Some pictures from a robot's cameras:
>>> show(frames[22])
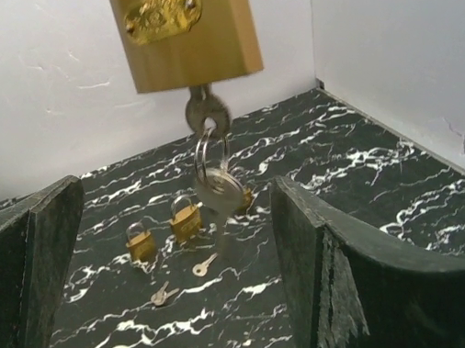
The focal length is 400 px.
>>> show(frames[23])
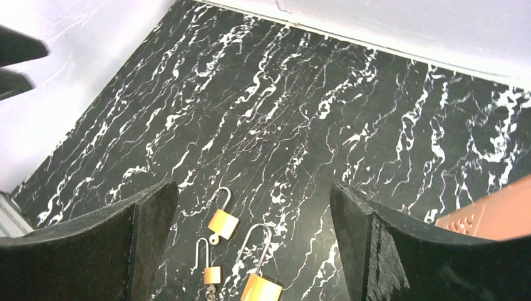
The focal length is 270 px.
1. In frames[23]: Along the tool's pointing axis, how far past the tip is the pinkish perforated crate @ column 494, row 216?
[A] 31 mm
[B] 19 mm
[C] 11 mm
A
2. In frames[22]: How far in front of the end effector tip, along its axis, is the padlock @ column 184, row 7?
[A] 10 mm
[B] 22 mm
B
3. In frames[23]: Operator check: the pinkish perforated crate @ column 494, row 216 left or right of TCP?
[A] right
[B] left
A
